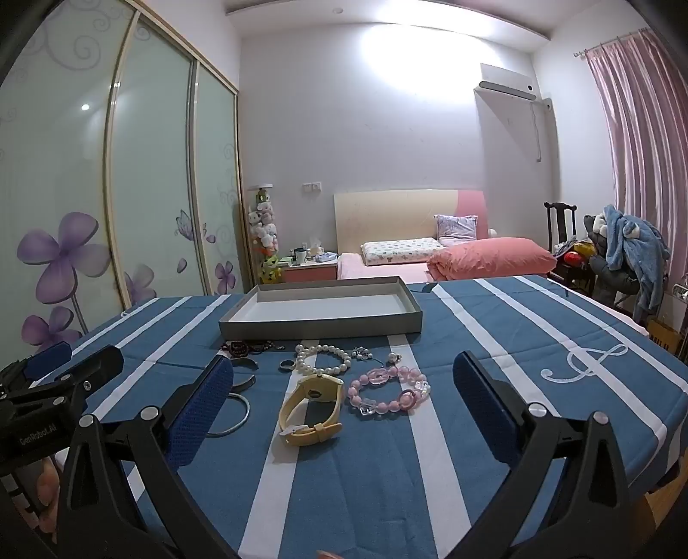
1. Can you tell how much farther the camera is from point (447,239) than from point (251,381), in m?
Looks like 1.94 m.
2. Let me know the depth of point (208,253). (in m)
Its depth is about 1.73 m.
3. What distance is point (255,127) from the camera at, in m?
Looks like 2.20 m.
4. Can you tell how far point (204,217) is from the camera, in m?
Depth: 1.67 m.
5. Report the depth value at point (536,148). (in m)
About 2.18 m.
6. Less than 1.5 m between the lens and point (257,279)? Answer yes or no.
no
